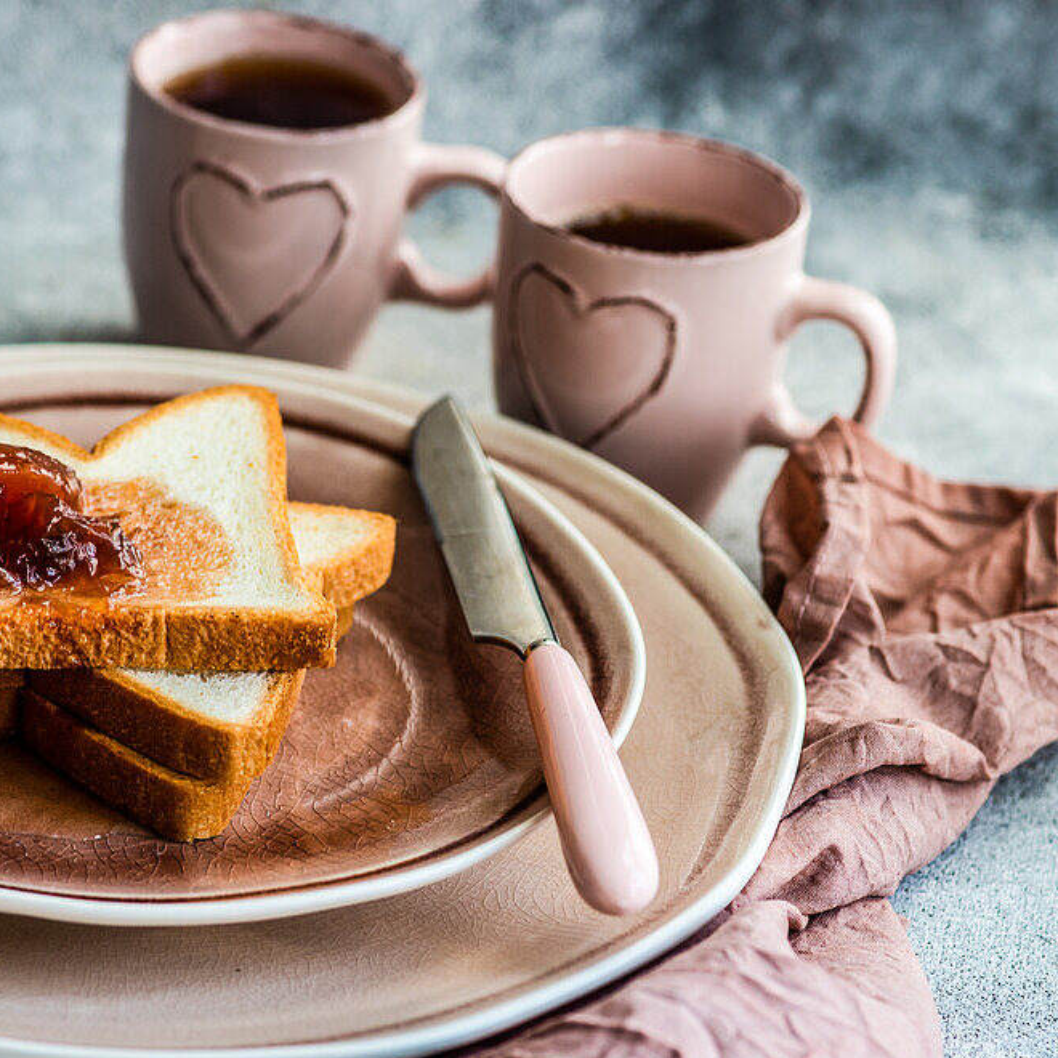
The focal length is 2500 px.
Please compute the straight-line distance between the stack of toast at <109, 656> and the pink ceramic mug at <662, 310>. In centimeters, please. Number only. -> 24.9
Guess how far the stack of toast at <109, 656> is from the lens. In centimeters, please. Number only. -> 64.4
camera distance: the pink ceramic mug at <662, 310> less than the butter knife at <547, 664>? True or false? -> False.
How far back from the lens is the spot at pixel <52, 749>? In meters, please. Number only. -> 0.653
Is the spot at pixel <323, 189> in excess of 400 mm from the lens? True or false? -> True.
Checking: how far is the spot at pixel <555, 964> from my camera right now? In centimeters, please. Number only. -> 60.7
